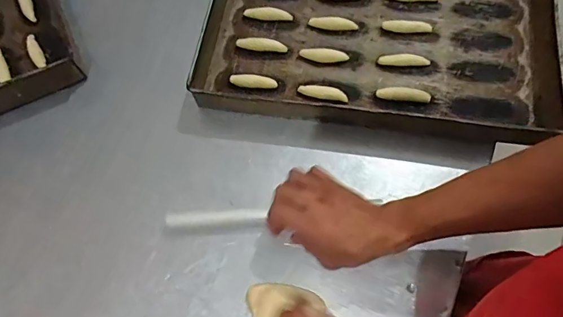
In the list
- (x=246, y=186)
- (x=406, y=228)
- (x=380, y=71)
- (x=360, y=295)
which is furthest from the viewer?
(x=380, y=71)

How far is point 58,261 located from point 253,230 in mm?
265

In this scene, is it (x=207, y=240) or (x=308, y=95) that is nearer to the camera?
(x=207, y=240)

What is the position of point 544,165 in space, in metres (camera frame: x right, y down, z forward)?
(0.233, 0.006, 0.382)

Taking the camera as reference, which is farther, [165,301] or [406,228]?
[165,301]

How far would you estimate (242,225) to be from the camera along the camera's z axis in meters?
0.569

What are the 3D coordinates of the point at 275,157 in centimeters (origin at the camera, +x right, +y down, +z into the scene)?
(-0.9, -0.2, 60.5)

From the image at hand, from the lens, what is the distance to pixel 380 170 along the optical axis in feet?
1.944

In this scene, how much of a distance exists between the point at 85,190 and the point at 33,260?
11.1 centimetres

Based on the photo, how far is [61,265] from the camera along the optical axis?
574mm

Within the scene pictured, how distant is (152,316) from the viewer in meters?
0.536

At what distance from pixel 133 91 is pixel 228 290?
0.336 m

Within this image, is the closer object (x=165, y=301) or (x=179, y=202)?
(x=165, y=301)

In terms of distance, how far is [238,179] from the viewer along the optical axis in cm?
60.0

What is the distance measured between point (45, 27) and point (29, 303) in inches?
16.94

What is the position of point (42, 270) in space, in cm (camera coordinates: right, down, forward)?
(-31.7, 14.8, 57.2)

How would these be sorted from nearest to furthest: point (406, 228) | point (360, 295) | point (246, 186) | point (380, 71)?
point (406, 228) → point (360, 295) → point (246, 186) → point (380, 71)

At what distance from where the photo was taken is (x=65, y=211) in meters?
0.604

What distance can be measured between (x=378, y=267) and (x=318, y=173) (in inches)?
5.65

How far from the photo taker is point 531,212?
414mm

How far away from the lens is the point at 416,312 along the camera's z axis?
20.73 inches

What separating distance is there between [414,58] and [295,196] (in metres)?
0.309

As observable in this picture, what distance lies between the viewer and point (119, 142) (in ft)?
2.089
